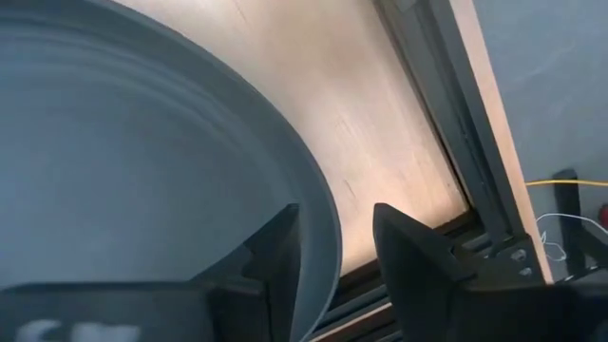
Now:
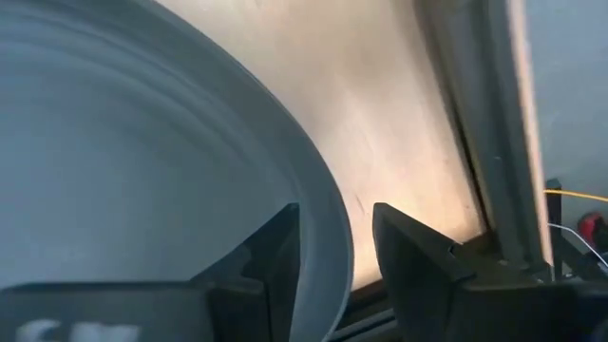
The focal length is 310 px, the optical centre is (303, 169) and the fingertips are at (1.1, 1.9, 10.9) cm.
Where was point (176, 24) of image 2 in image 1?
[170, 35]
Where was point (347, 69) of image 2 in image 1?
[324, 64]
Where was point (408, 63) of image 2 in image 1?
[377, 55]
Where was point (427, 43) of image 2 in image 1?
[390, 36]
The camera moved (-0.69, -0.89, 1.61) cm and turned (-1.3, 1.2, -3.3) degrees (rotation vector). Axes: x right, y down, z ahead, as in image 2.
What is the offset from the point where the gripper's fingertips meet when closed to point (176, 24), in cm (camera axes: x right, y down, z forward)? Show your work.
Match in image 1: (170, 35)
Lens distortion: small
Corrected for the turn = (170, 35) rotated by (1.3, -1.2, 3.3) degrees = (169, 17)
Shift in x = 169 - 176 = -7 px, too small to triangulate
Depth ≈ 9.8 cm
Right of the camera = (x - centre x) * depth / focal length = (176 - 303) * 9.8 / 310 = -4.0 cm
Down from the camera = (y - centre y) * depth / focal length = (24 - 169) * 9.8 / 310 = -4.6 cm
From the fingertips = (right, down, depth) - fingertips = (-4.0, -4.6, 9.8) - (1.1, 1.9, 10.9) = (-5.1, -6.5, -1.1) cm
Between the fingers? no
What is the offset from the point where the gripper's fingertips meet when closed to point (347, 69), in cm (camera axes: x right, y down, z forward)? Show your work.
Match in image 1: (324, 64)
Lens distortion: small
Corrected for the turn = (324, 64) rotated by (1.3, -1.2, 3.3) degrees = (324, 57)
Shift in x = 324 - 347 = -23 px
Pixels from centre = 324 - 303 = 21 px
Depth = (focal length * move right - pixels from centre * move ahead) / shift = (310 * (-0.69) - 21 * 1.61) / (-23) = (-213.9 - 33.81) / (-23) = -247.71 / (-23) = 10.8 cm
Right of the camera = (x - centre x) * depth / focal length = (347 - 303) * 10.8 / 310 = 1.5 cm
Down from the camera = (y - centre y) * depth / focal length = (69 - 169) * 10.8 / 310 = -3.5 cm
From the fingertips = (right, down, depth) - fingertips = (1.5, -3.5, 10.8) - (1.1, 1.9, 10.9) = (0.4, -5.4, -0.1) cm
Between the fingers? no
